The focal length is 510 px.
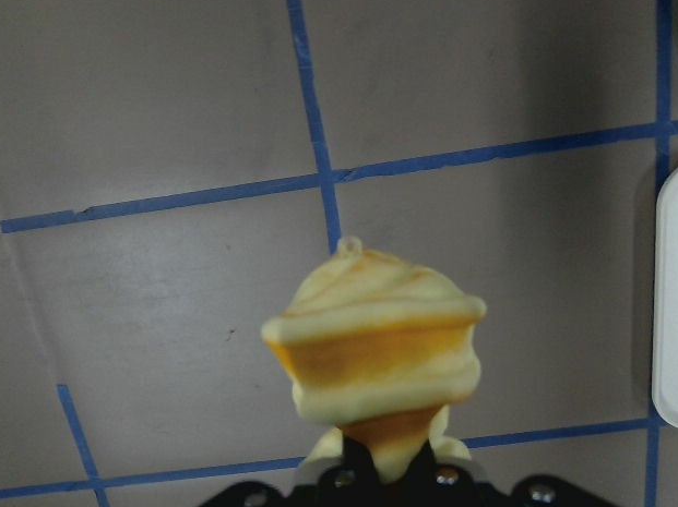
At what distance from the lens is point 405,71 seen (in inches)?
13.62

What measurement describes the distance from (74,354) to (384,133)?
0.31m

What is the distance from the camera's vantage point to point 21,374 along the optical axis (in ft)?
1.39

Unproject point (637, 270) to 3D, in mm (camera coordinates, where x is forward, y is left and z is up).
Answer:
(382, -225, -13)

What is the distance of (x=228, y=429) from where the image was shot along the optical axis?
0.43 meters

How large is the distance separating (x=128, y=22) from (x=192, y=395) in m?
0.29

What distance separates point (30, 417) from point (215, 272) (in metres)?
0.22

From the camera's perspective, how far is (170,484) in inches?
17.84

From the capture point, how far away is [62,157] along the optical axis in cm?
37.0

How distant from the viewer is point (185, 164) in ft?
1.21

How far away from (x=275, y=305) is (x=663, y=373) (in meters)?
0.31

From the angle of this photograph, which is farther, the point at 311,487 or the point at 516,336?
the point at 516,336

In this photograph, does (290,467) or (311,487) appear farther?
(290,467)

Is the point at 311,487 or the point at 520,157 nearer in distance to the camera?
the point at 311,487

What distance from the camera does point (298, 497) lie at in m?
0.11

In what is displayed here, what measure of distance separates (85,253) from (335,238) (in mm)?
192

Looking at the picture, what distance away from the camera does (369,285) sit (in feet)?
0.41

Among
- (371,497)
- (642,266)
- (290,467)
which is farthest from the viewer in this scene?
(290,467)

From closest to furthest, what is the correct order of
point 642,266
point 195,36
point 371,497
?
point 371,497
point 195,36
point 642,266

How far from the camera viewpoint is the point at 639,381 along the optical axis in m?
0.41

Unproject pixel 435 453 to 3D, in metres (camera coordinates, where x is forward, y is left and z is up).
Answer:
(0.130, -0.025, -0.051)

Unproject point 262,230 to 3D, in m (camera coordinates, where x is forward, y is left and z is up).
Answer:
(0.382, 0.057, 0.017)

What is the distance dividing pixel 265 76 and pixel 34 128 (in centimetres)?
17.1
